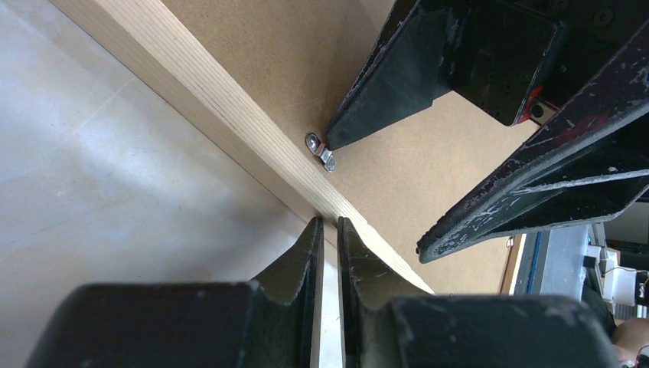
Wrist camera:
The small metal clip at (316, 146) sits four centimetres from the gripper's fingertips.
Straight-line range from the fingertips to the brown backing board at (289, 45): eight centimetres.
